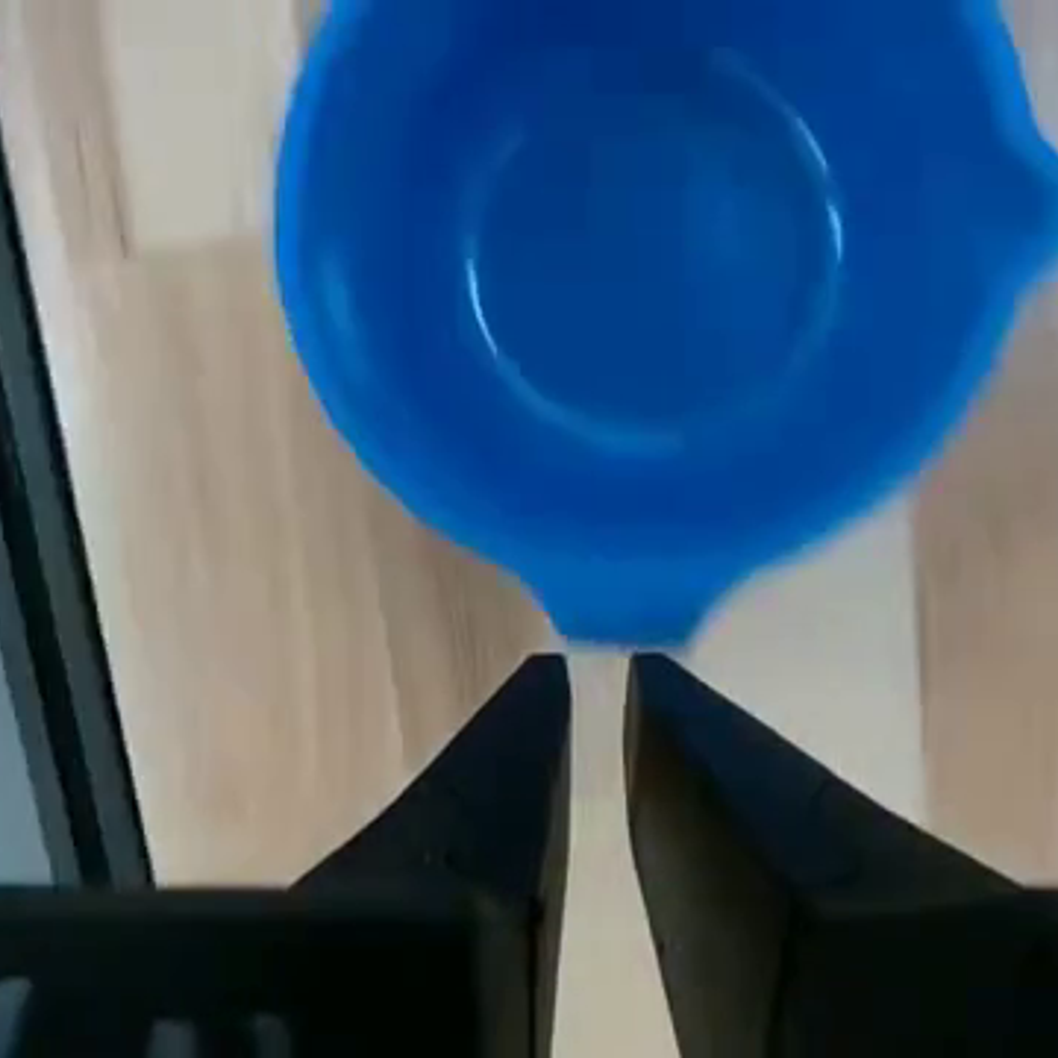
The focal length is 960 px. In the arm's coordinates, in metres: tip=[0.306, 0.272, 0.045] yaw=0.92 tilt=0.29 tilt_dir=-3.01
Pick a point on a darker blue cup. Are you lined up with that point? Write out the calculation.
Darker blue cup: pixel (677, 221)
Spot straight below the gripper: (635, 598)
Gap right in the picture ≈ 0.005 m
Gap up in the picture ≈ 0.058 m
Picture right, in the arm's axes = (cos(yaw), sin(yaw)) = (cos(0.92), sin(0.92)) = (0.606, 0.796)
Picture up, in the arm's axes = (-sin(yaw), cos(yaw)) = (-0.796, 0.606)
Move = gap right × picture right + gap up × picture up = 0.005 × (0.606, 0.796) + 0.058 × (-0.796, 0.606) = (-0.043, 0.039) m
New position = tip + move = (0.306, 0.272) + (-0.043, 0.039) = (0.263, 0.311) m
Length of the move = √((-0.043)² + 0.039²) = 0.058 m
Lined up (within 0.02 m)? 0.058 ≥ 0.02, so no
